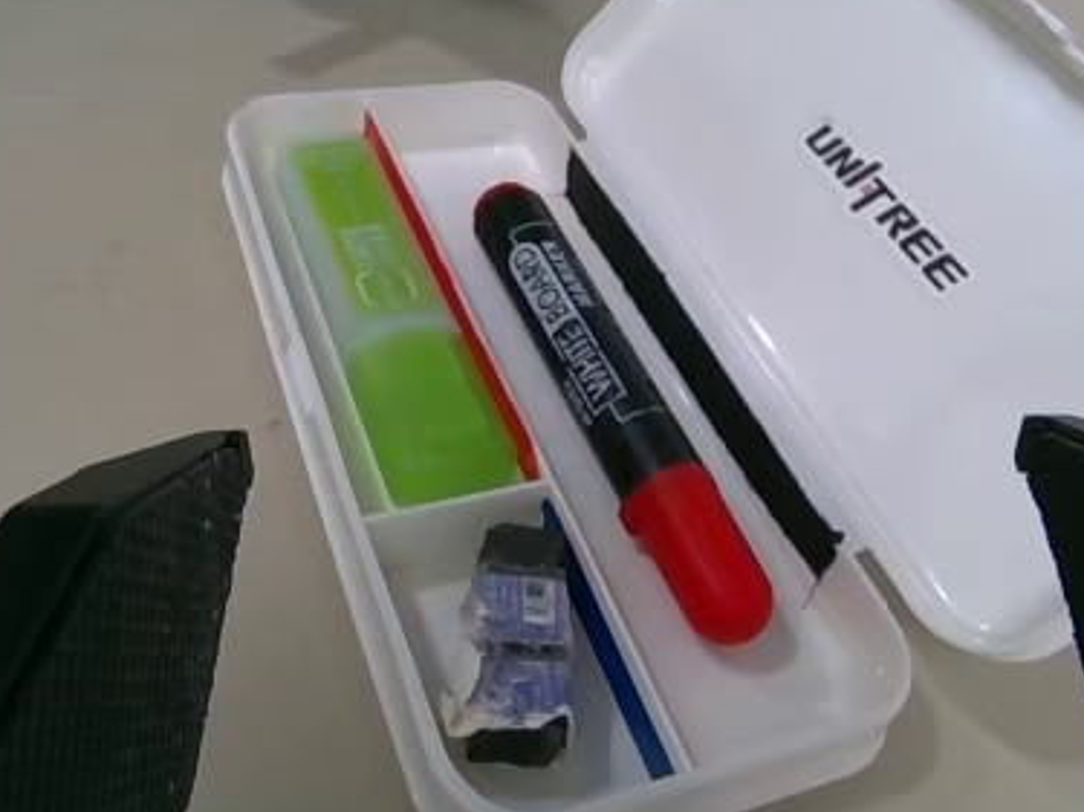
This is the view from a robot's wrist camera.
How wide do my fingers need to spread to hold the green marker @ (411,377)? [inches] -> 1.1in
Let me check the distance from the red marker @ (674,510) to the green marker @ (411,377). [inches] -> 2.5in
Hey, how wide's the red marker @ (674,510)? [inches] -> 0.7in
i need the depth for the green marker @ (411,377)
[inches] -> 9.6in
